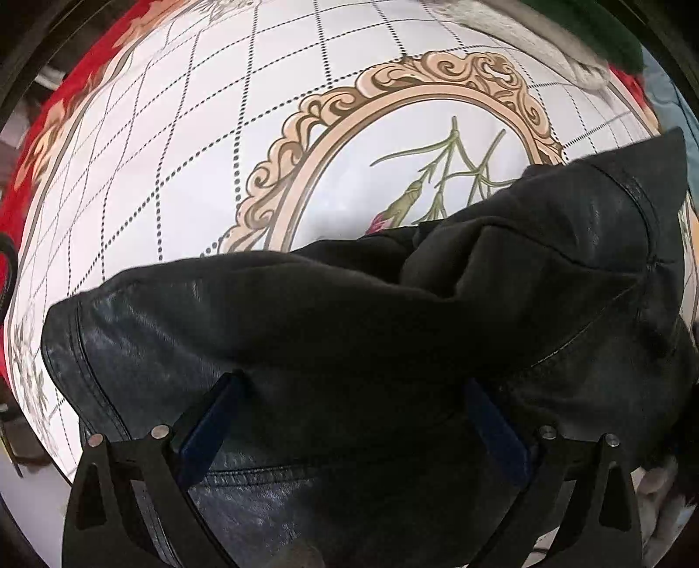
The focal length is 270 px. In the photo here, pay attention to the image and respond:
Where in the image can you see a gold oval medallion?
(331,114)

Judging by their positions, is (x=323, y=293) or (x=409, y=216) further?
(x=409, y=216)

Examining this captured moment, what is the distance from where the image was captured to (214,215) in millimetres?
121

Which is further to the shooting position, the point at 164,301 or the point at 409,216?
the point at 409,216

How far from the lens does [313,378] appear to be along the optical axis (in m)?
0.104

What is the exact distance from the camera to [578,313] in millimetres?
103

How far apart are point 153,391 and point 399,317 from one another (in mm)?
130

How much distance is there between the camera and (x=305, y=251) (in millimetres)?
121

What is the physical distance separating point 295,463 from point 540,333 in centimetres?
12.7

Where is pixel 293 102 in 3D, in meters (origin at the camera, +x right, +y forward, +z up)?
(-0.035, 0.126, 0.115)

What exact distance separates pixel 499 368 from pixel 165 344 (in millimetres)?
157

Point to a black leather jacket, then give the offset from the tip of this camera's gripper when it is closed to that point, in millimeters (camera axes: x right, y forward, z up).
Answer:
(349, 331), offset (-1, -29, 21)

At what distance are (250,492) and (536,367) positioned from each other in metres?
0.149

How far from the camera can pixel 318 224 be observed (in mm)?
122

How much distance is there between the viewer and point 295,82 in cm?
12.5

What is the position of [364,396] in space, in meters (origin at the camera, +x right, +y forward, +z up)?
(0.005, 0.103, -0.041)

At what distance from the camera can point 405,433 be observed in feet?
0.338

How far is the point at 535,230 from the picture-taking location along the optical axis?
0.101m

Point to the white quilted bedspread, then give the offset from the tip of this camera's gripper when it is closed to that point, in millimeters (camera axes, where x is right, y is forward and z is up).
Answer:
(183, 166), offset (-100, -8, 112)
